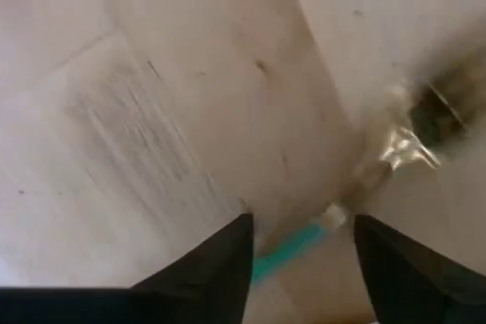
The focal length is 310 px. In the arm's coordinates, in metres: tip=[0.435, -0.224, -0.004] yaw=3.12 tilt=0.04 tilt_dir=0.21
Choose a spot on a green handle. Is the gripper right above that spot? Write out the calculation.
Green handle: at (286, 252)
Where the gripper would land: (307, 226)
Offset right in the image ≈ -0.007 m
Offset up in the image ≈ -0.011 m
Image right, in the arm's axes = (cos(yaw), sin(yaw)) = (cos(3.12), sin(3.12)) = (-1.000, 0.022)
Image up, in the arm's axes = (-sin(yaw), cos(yaw)) = (-0.022, -1.000)
Move = offset right × image right + offset up × image up = -0.007 × (-1.000, 0.022) + (-0.011) × (-0.022, -1.000) = (0.007, 0.011) m
New position = tip + move = (0.435, -0.224) + (0.007, 0.011) = (0.442, -0.213) m
Length of the move = √(0.007² + 0.011²) = 0.013 m
Lined up (within 0.02 m)? 0.013 < 0.02, so yes
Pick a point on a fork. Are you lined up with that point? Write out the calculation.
Fork: at (401, 151)
Where the gripper would land: (307, 226)
Offset right in the image ≈ 0.028 m
Offset up in the image ≈ 0.029 m
Image right, in the arm's axes = (cos(yaw), sin(yaw)) = (cos(3.12), sin(3.12)) = (-1.000, 0.022)
Image up, in the arm's axes = (-sin(yaw), cos(yaw)) = (-0.022, -1.000)
Move = offset right × image right + offset up × image up = 0.028 × (-1.000, 0.022) + 0.029 × (-0.022, -1.000) = (-0.029, -0.028) m
New position = tip + move = (0.435, -0.224) + (-0.029, -0.028) = (0.406, -0.252) m
Length of the move = √((-0.029)² + (-0.028)²) = 0.040 m
Lined up (within 0.02 m)? 0.040 ≥ 0.02, so no
